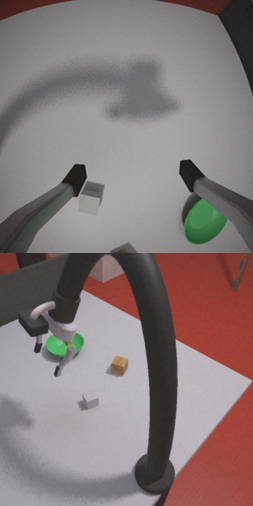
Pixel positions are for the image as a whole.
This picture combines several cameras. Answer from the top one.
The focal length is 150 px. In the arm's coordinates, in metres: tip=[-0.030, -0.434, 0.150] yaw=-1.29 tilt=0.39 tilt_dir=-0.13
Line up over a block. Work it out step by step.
Block: pixel (89, 202)
Spot straight below the gripper: (118, 158)
Error right in the picture ≈ -0.053 m
Error up in the picture ≈ -0.069 m
Picture right, in the arm's axes = (cos(yaw), sin(yaw)) = (cos(-1.29), sin(-1.29)) = (0.277, -0.961)
Picture up, in the arm's axes = (-sin(yaw), cos(yaw)) = (0.961, 0.277)
Move = error right · picture right + error up · picture up = -0.053 · (0.277, -0.961) + (-0.069) · (0.961, 0.277) = (-0.081, 0.032) m
New position = tip + move = (-0.030, -0.434) + (-0.081, 0.032) = (-0.111, -0.402) m
Length of the move = √((-0.081)² + 0.032²) = 0.087 m
Lined up already (within 0.02 m)? 0.087 ≥ 0.02, so no
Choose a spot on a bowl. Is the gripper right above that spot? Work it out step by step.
Bowl: pixel (203, 223)
Spot straight below the gripper: (118, 158)
Error right in the picture ≈ 0.186 m
Error up in the picture ≈ -0.172 m
Picture right, in the arm's axes = (cos(yaw), sin(yaw)) = (cos(-1.29), sin(-1.29)) = (0.277, -0.961)
Picture up, in the arm's axes = (-sin(yaw), cos(yaw)) = (0.961, 0.277)
Move = error right · picture right + error up · picture up = 0.186 · (0.277, -0.961) + (-0.172) · (0.961, 0.277) = (-0.114, -0.226) m
New position = tip + move = (-0.030, -0.434) + (-0.114, -0.226) = (-0.144, -0.660) m
Length of the move = √((-0.114)² + (-0.226)²) = 0.253 m
Lined up (within 0.02 m)? 0.253 ≥ 0.02, so no
